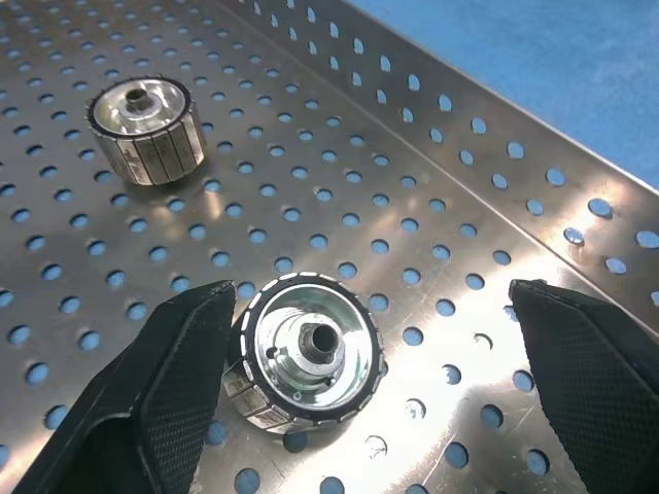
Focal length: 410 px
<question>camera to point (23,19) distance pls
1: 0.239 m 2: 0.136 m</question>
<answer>1: 0.239 m</answer>
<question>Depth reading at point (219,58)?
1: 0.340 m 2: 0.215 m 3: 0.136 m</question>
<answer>2: 0.215 m</answer>
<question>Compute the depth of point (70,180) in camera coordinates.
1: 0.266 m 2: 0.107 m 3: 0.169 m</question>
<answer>3: 0.169 m</answer>
